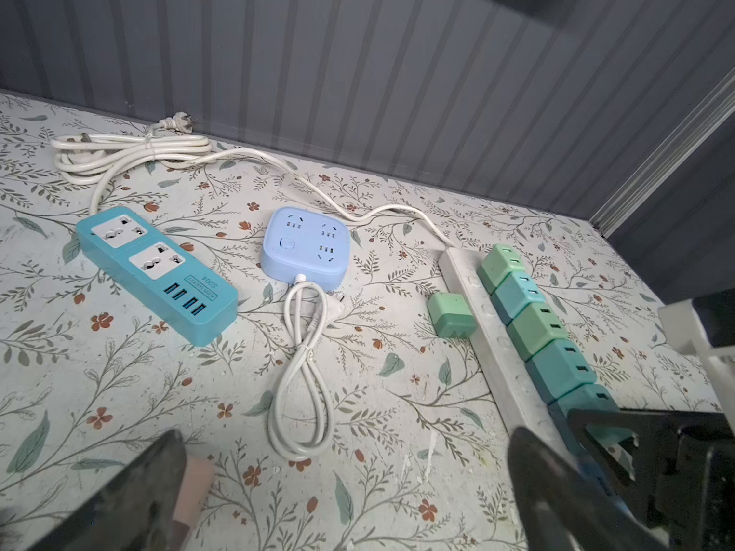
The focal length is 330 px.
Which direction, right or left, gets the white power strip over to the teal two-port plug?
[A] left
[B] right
A
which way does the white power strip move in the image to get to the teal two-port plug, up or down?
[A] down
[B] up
B
